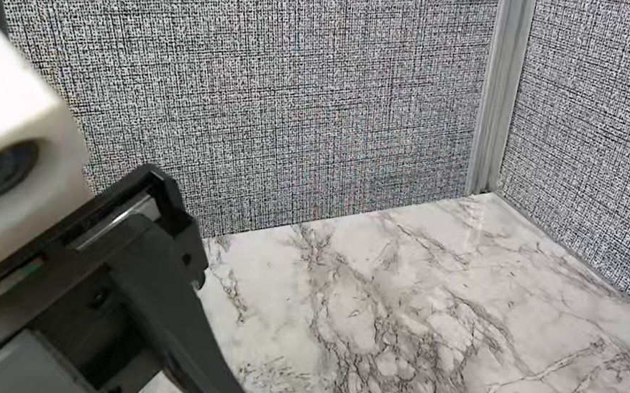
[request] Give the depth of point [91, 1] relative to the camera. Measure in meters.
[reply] ~0.61 m
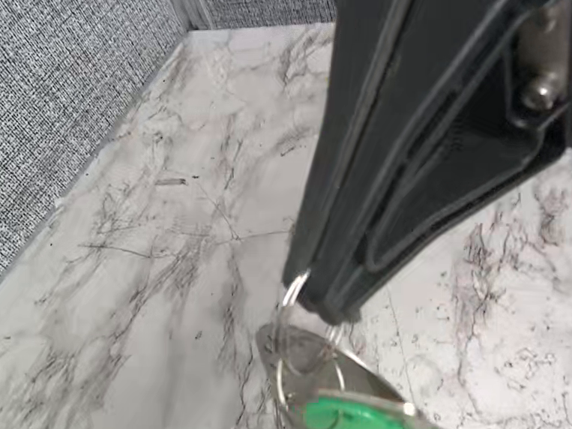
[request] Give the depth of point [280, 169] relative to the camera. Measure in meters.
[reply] ~0.54 m
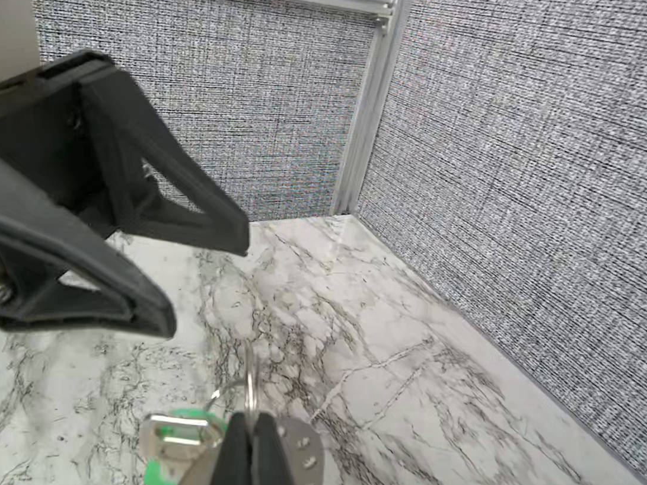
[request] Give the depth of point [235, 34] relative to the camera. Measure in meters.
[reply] ~0.64 m
